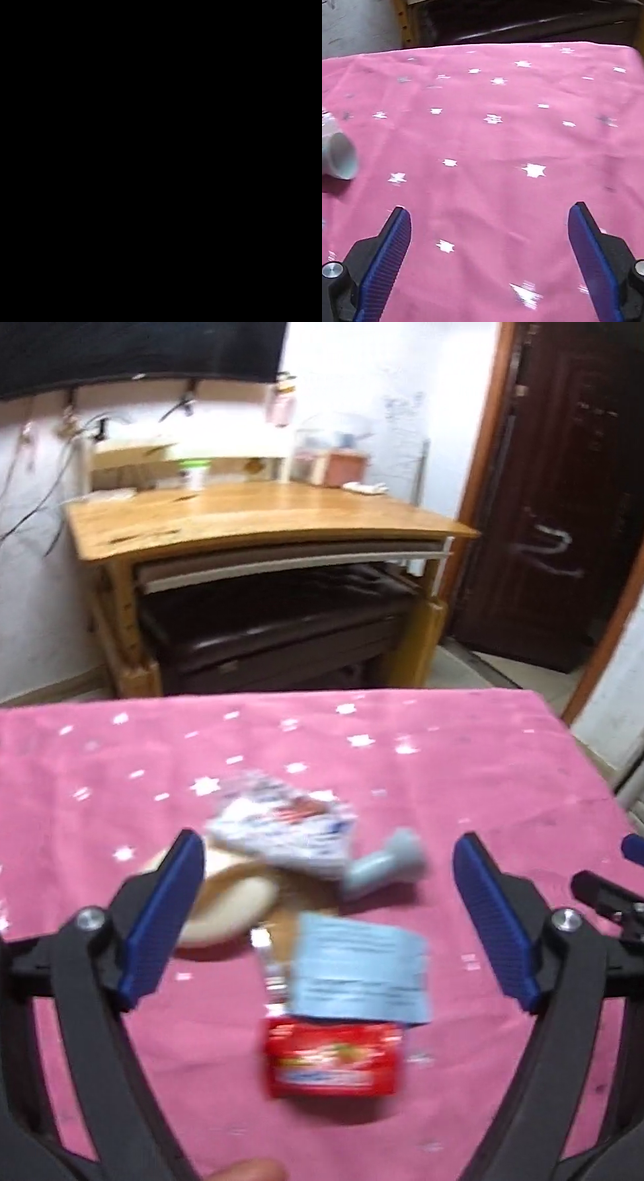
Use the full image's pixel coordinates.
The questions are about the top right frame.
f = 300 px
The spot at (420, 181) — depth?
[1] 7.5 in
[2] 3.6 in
1
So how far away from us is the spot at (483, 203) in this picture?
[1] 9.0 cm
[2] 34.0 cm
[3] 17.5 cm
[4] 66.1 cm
3
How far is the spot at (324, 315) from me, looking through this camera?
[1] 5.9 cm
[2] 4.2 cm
1
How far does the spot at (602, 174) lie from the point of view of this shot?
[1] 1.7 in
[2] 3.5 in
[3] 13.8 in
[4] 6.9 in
4
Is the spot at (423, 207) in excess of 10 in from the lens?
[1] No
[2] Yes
1
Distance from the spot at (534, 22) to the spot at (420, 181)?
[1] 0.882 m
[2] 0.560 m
1
